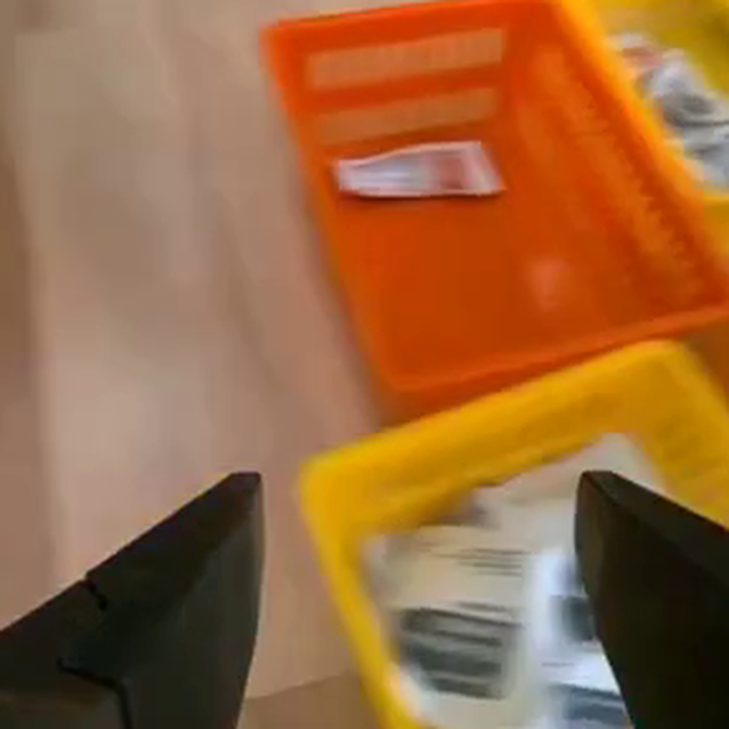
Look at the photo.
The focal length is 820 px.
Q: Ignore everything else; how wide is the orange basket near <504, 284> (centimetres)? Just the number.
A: 11.4
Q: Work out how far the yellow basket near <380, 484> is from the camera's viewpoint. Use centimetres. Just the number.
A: 21.7
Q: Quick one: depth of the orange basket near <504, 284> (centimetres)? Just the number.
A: 30.6
